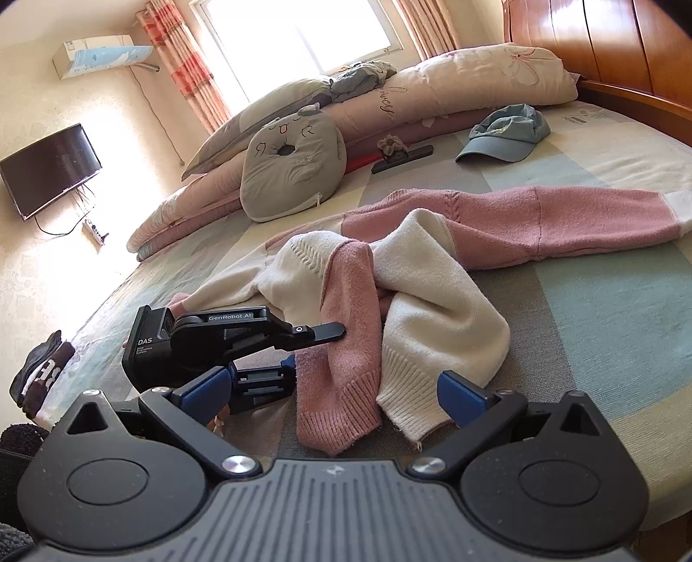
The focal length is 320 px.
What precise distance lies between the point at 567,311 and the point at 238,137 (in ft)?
3.708

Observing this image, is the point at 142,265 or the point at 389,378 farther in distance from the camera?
the point at 142,265

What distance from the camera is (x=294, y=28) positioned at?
1.998m

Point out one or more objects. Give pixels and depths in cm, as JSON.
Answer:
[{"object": "sweater", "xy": [389, 277], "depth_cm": 28.5}]

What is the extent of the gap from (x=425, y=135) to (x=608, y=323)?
797 millimetres

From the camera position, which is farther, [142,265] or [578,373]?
[142,265]

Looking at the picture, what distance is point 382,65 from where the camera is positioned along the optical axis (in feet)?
2.729

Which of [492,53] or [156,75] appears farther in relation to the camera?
[156,75]

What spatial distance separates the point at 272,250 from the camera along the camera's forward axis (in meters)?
0.586

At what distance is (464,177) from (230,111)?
256.5cm

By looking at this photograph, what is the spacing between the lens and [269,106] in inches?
37.03

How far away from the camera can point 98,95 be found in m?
1.674

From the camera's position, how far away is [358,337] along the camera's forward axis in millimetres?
255

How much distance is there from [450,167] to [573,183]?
0.876 ft

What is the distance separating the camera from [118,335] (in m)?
0.701

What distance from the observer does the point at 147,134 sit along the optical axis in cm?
219.1

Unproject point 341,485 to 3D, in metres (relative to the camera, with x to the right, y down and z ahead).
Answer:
(0.001, 0.034, 0.051)

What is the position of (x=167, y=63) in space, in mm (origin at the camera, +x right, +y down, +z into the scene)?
(-1537, -2159, 2079)
